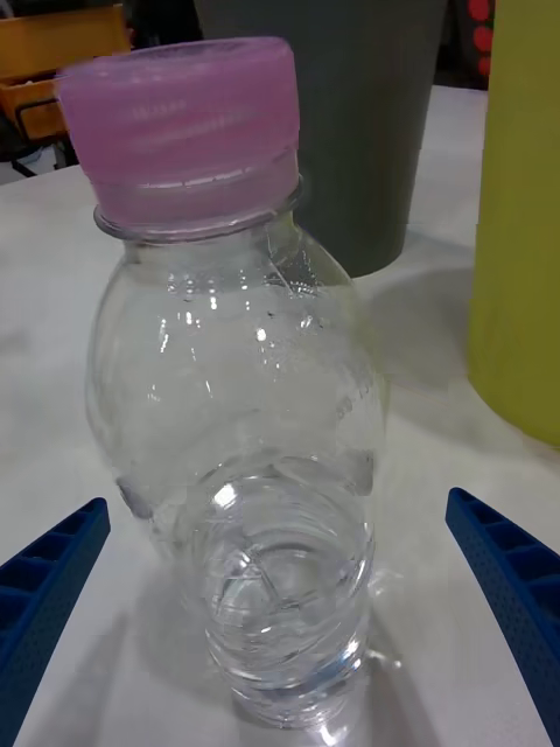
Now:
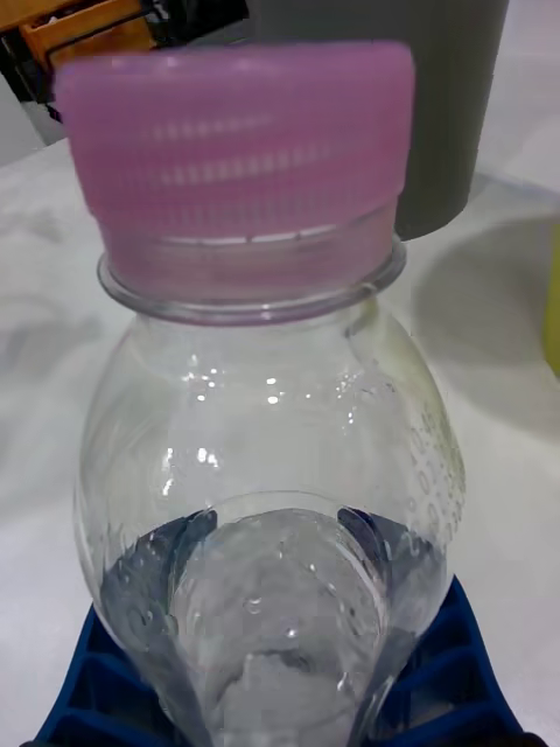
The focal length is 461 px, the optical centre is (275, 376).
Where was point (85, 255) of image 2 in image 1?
[28, 274]
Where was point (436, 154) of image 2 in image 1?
[375, 198]
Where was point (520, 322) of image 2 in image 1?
[450, 347]
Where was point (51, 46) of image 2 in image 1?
[23, 103]
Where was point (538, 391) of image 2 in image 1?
[466, 404]
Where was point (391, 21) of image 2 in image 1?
[336, 70]
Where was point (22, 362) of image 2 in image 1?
out of view
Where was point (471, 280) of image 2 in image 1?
[405, 312]
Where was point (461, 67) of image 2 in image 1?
[396, 122]
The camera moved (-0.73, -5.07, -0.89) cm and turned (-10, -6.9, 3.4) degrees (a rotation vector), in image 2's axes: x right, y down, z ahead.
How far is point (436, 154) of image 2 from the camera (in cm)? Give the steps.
Match in image 1: (375, 198)
Lens distortion: small
Without the rotation = (375, 198) rotated by (10, 6.9, -3.4) degrees = (433, 81)
Disparity in y = 81 - 154 = -73 px
Pixels from centre = 81 - 376 = -295 px
Depth = (focal length × move down - pixels from centre × move ahead) / disparity = (461 × (-5.07) - (-295) × (-0.89)) / (-73) = (-2337.27 - 262.55) / (-73) = -2599.82 / (-73) = 35.6 cm
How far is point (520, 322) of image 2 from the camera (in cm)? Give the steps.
Match in image 1: (450, 347)
Lens distortion: small
Without the rotation = (450, 347) rotated by (10, 6.9, -3.4) degrees = (519, 247)
Disparity in y = 247 - 322 = -75 px
Pixels from centre = 247 - 376 = -129 px
Depth = (focal length × move down - pixels from centre × move ahead) / disparity = (461 × (-5.07) - (-129) × (-0.89)) / (-75) = (-2337.27 - 114.81) / (-75) = -2452.08 / (-75) = 32.7 cm
